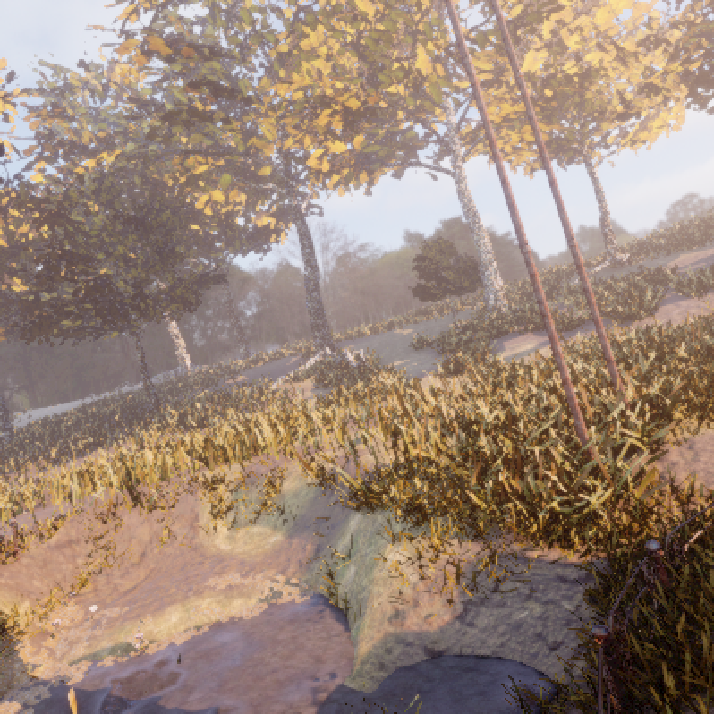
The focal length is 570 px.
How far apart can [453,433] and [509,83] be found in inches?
1691

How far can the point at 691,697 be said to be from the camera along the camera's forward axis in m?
5.60

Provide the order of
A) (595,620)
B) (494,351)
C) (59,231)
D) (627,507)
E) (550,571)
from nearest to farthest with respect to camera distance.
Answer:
(595,620)
(550,571)
(627,507)
(494,351)
(59,231)

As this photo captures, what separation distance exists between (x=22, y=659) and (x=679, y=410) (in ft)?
46.3

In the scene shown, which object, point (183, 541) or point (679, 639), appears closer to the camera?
point (679, 639)

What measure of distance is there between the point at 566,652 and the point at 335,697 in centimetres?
305

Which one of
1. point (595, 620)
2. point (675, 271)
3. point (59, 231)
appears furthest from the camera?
point (59, 231)

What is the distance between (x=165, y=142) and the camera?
38025 mm

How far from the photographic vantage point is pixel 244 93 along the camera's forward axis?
32.8 m

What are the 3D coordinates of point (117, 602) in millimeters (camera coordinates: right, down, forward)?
(-5418, 5395, 12905)

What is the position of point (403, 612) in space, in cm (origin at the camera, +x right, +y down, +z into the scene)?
(62, 386, 960)

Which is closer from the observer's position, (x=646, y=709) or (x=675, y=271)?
(x=646, y=709)

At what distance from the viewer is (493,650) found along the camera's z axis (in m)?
8.74

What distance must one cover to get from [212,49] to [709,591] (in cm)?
3593

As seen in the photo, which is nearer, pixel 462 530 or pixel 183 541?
pixel 462 530

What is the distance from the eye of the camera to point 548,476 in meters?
10.7

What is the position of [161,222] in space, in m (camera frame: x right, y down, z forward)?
(-13.95, -9.60, 38.37)

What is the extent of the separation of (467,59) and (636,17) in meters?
33.8

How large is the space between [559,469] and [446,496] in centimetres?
199

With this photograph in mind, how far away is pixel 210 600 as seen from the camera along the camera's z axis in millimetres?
11976

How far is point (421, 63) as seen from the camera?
116 ft

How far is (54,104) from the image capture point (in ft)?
191

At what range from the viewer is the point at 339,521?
13.4 metres
